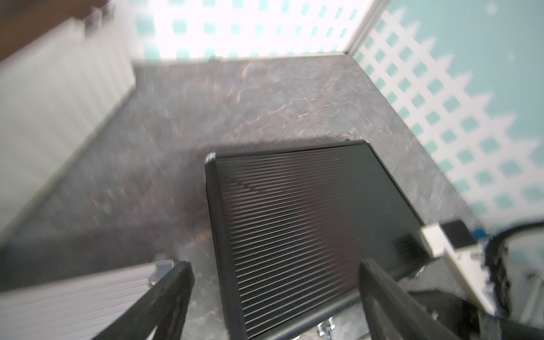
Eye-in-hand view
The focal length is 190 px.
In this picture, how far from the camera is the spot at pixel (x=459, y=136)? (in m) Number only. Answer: 0.495
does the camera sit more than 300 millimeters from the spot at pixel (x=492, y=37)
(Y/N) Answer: Y.
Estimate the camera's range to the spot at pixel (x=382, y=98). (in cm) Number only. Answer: 57.4
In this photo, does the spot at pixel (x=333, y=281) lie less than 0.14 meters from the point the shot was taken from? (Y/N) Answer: N.
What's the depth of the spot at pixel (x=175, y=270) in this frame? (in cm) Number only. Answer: 8.4
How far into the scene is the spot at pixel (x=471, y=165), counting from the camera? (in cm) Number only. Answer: 49.0
